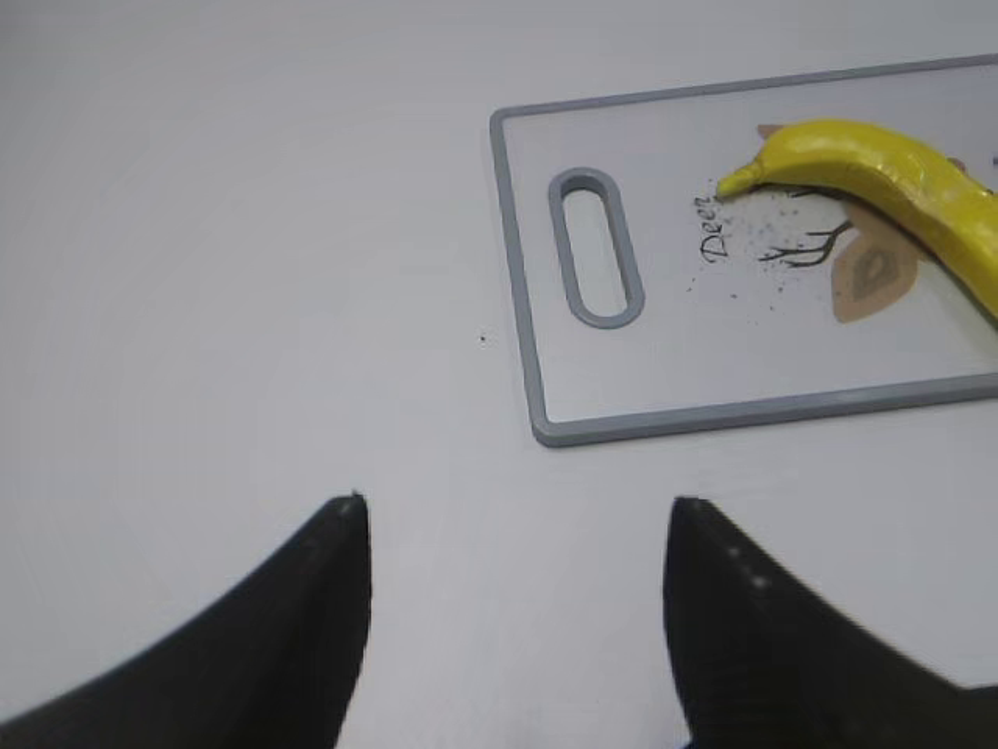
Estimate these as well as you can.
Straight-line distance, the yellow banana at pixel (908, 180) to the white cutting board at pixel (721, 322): 12.1 centimetres.
